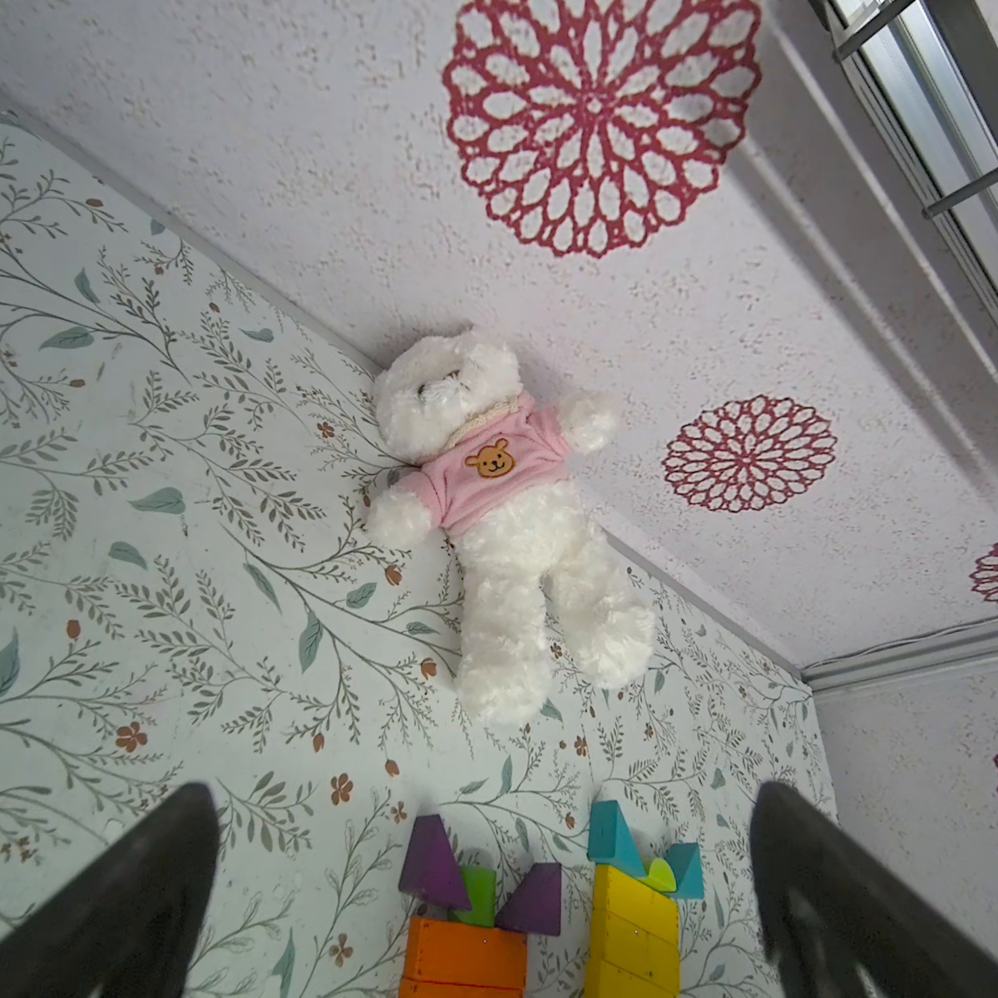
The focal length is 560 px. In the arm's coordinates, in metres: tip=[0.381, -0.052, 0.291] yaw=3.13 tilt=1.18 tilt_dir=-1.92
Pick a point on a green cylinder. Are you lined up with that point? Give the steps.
Green cylinder: at (477, 895)
Where the gripper would land, going straight down: (139, 864)
Gap right in the image ~ 0.204 m
Gap up in the image ~ -0.013 m
Image right, in the arm's axes = (cos(yaw), sin(yaw)) = (cos(3.13), sin(3.13)) = (-1.000, 0.012)
Image up, in the arm's axes = (-sin(yaw), cos(yaw)) = (-0.012, -1.000)
Move = gap right * image right + gap up * image up = 0.204 * (-1.000, 0.012) + (-0.013) * (-0.012, -1.000) = (-0.204, 0.015) m
Target = tip + move = (0.381, -0.052) + (-0.204, 0.015) = (0.177, -0.037) m
Length of the move = sqrt((-0.204)**2 + 0.015**2) = 0.205 m
Lined up (within 0.02 m)? 0.205 >= 0.02, so no
